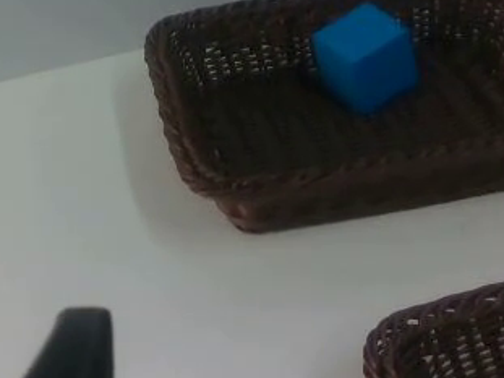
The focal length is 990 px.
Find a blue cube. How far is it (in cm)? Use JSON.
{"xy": [365, 51], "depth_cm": 68.3}
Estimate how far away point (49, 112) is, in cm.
77.1
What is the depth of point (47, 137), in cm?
75.1
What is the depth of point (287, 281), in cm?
62.8
